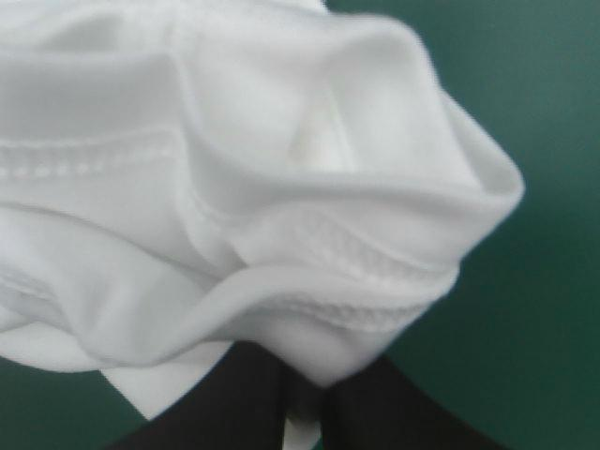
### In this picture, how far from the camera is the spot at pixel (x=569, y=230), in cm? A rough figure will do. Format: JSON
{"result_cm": 12}

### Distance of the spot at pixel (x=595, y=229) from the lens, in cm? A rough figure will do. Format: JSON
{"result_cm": 12}

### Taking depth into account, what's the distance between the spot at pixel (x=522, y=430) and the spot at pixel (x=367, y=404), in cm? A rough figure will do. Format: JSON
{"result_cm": 11}

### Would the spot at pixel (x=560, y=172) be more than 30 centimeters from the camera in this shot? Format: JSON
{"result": false}

